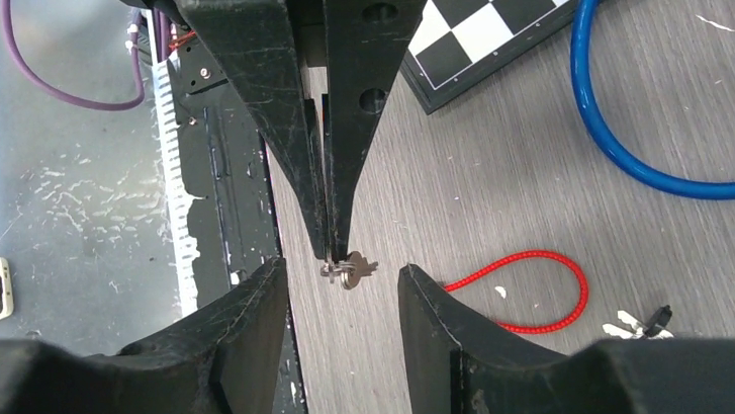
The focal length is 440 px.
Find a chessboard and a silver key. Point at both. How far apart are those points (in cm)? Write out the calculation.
Chessboard: at (489, 13), depth ≈ 34.5 cm
Silver key: at (362, 269), depth ≈ 18.1 cm
Difference across the image ≈ 21.2 cm
Depth difference = 34.5 - 18.1 = 16.4 cm
Distance = √(difference across the image² + depth difference²) = √(21.2² + 16.4²) = 26.8 cm
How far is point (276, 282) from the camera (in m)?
0.129
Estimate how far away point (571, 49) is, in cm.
31.6
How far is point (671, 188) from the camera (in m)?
0.299
